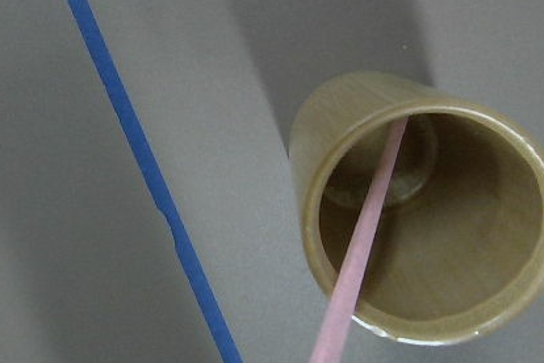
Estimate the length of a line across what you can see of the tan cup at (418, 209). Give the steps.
Actual size ≈ 8.1 cm
Opposite edges: (373, 334), (458, 100)
Size in the image = sqrt((458 - 373)^2 + (334 - 100)^2) = 249 px
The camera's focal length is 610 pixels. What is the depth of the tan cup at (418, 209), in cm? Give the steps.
Depth = focal length * actual size / size in the image = 610 * 8.1 / 249 = 19.8 cm
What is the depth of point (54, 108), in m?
0.332
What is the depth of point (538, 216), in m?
0.199
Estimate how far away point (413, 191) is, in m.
0.310
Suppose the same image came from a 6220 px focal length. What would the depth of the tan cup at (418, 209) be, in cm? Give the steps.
Depth = focal length * actual size / size in the image = 6220 * 8.1 / 249 = 202.3 cm
